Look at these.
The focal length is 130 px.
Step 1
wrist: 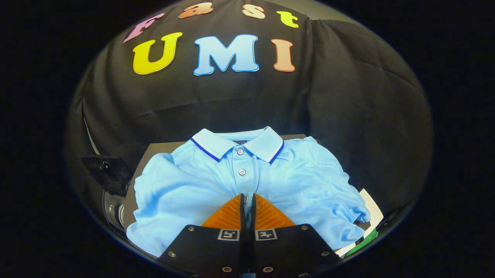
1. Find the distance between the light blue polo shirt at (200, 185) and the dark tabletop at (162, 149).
0.157 m.
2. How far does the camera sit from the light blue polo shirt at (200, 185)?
0.151 m.
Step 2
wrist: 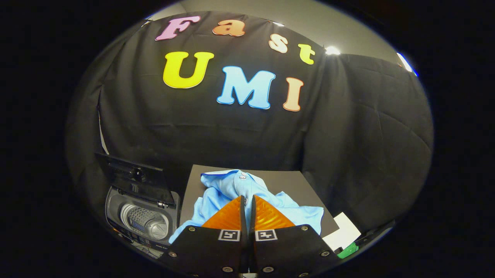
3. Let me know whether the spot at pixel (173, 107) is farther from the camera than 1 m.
No.
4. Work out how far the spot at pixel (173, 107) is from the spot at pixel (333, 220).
0.980 m.
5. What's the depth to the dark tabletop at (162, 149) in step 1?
0.229 m.
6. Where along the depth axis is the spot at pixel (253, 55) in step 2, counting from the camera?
0.664 m.
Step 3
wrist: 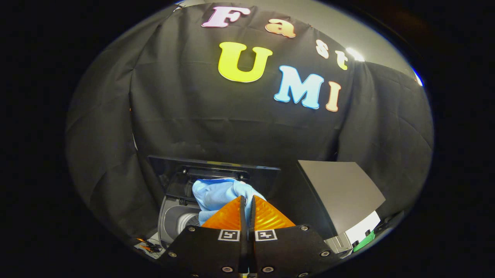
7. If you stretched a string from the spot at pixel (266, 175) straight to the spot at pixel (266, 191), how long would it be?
0.087 m.
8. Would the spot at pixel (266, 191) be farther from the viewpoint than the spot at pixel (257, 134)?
No.
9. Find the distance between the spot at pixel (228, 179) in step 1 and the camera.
0.172 m.
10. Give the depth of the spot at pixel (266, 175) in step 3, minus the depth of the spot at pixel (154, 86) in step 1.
-0.146 m.
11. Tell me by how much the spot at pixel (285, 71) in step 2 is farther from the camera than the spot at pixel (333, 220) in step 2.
0.541 m.
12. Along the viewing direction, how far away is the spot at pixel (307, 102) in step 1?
0.828 m.
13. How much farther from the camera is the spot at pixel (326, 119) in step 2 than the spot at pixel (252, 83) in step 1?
0.202 m.
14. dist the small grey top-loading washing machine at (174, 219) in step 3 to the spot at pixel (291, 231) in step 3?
0.469 m.
